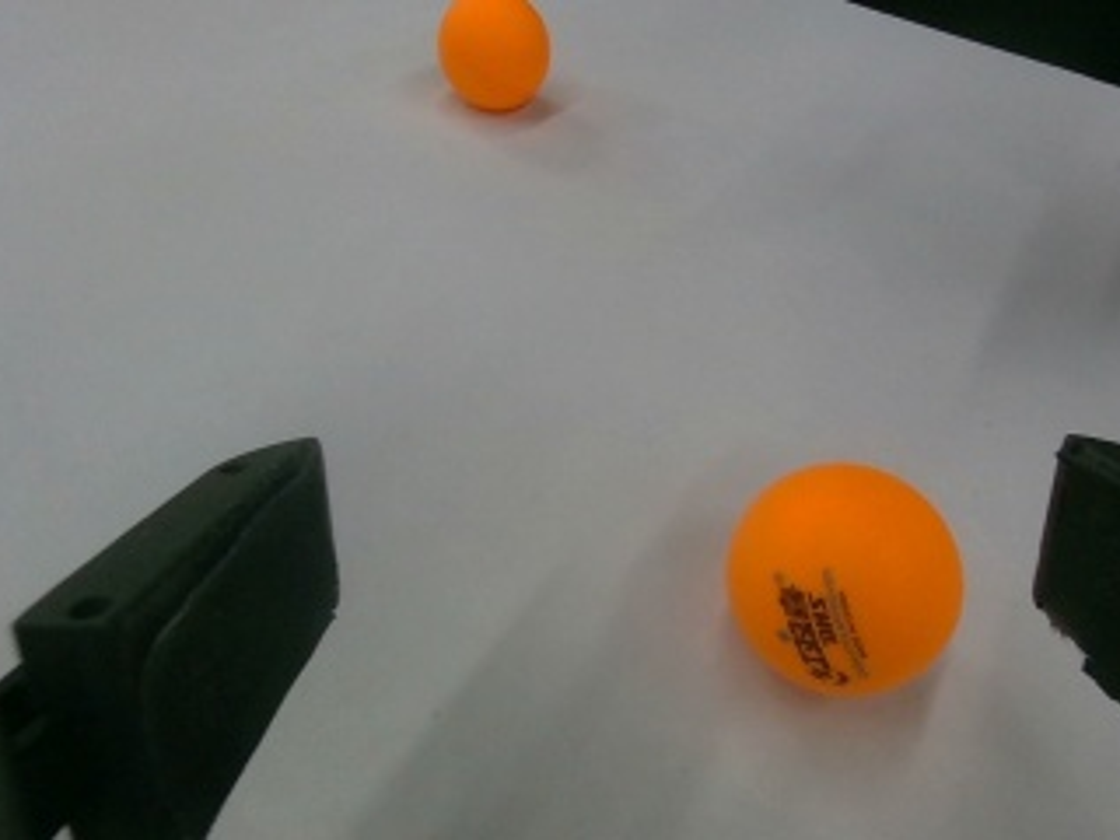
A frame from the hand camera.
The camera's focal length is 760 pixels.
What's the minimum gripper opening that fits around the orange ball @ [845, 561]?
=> ~3.8 centimeters
